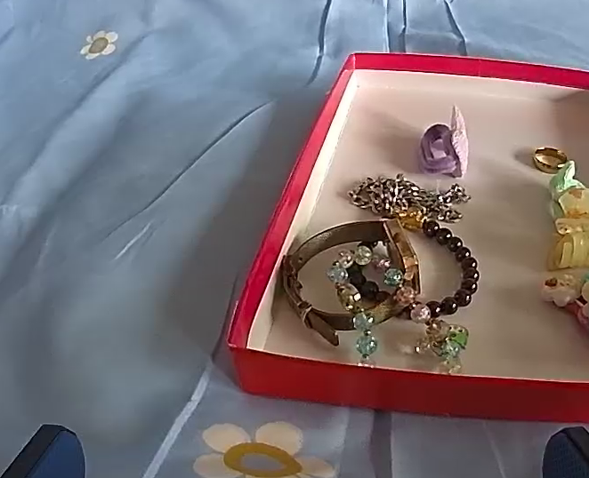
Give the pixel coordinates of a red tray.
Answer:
(504, 392)

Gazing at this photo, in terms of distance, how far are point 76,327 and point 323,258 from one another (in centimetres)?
11.9

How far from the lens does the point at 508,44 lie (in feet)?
1.49

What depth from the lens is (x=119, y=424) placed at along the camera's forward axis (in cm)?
18.7

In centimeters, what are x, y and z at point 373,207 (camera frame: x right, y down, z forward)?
(4.1, -1.7, 28.9)

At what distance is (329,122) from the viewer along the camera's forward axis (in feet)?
1.10

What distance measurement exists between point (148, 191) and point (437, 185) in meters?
0.17

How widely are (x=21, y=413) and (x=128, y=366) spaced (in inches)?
1.99

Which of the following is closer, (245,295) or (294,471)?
(294,471)

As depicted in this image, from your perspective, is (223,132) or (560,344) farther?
(223,132)

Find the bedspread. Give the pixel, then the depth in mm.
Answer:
(71, 91), 507 mm

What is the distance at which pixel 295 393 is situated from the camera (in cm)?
19.8

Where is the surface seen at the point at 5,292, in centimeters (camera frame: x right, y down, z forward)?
(-16.2, 2.8, 27.7)

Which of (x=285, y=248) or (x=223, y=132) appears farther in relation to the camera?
(x=223, y=132)

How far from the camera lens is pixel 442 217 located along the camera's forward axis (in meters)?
0.28

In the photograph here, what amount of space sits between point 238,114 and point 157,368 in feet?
0.77

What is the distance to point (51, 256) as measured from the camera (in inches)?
11.04

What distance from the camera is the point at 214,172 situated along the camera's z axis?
12.49 inches

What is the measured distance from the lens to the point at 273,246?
24.3 cm
